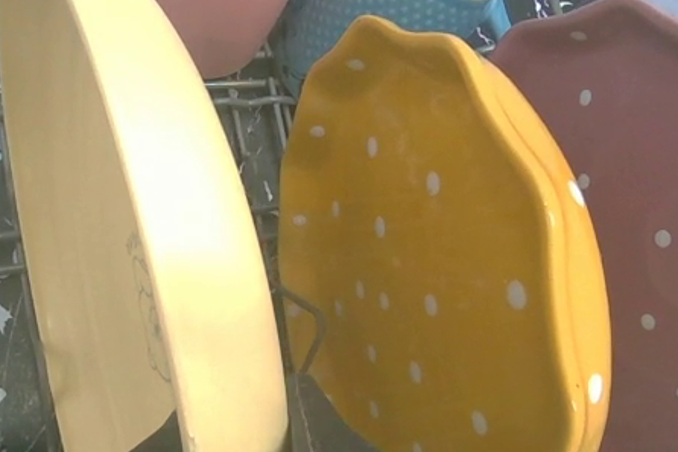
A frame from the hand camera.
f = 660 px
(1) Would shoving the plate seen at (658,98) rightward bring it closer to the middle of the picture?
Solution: no
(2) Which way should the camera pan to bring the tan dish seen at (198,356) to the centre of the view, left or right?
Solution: left
